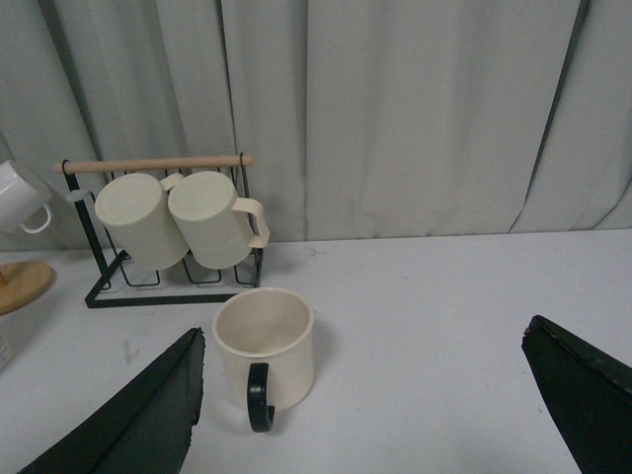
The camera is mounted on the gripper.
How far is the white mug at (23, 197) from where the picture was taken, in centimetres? ~48 centimetres
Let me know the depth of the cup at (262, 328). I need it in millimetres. ~431 millimetres
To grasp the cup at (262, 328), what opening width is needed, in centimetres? ~8 centimetres
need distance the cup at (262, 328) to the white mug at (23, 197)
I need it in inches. ~13 inches
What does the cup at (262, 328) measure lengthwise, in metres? ~0.12 metres
